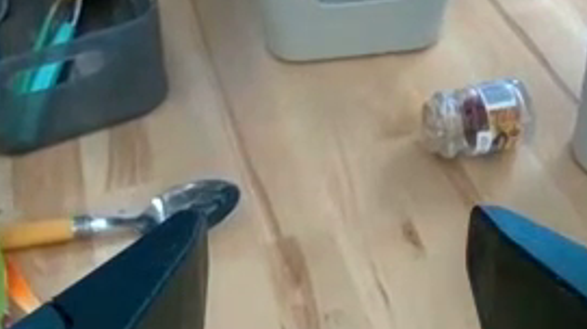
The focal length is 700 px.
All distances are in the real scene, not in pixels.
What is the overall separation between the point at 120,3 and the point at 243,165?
0.18 m

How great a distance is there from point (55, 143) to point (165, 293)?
0.40 m

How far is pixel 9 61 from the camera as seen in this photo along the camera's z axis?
1.266 ft

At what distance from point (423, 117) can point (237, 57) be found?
145 millimetres

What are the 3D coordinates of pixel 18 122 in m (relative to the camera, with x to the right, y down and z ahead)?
(-0.165, -0.026, 0.420)

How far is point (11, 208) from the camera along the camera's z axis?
1.376 feet

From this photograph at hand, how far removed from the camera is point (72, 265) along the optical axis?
393 mm

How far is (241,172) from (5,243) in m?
0.14

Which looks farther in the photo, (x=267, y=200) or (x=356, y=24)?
(x=356, y=24)

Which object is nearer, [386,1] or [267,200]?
[267,200]

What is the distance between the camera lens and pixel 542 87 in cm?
46.0

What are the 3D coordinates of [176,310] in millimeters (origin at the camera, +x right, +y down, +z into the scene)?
(-14, 17, 85)

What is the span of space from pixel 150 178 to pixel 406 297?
0.550 feet

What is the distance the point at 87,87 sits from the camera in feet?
1.38

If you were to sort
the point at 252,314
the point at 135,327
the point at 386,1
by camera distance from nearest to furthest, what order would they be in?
the point at 135,327 < the point at 252,314 < the point at 386,1

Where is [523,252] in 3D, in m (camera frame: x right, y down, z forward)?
(0.031, 0.012, 0.095)

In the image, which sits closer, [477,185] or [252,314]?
[252,314]

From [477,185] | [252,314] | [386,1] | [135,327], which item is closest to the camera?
[135,327]

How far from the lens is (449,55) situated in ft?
1.59

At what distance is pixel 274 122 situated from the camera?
454 millimetres

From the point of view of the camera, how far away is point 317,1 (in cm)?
45.2

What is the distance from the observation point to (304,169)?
42.7cm

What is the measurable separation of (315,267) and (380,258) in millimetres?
36
